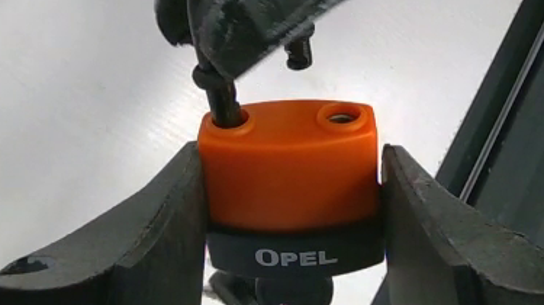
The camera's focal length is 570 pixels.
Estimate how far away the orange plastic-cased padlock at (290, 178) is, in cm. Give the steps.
Actual size ≈ 4.2 cm
Edge pixels: (286, 100), (295, 274)
Size in the image = √((295 − 286)² + (274 − 100)²) = 174 px
Depth = focal length × actual size ÷ size in the image = 570 × 4.2 ÷ 174 = 13.8 cm
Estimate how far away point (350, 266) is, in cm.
13.8
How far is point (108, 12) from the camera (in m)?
0.346
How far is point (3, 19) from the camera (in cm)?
32.4
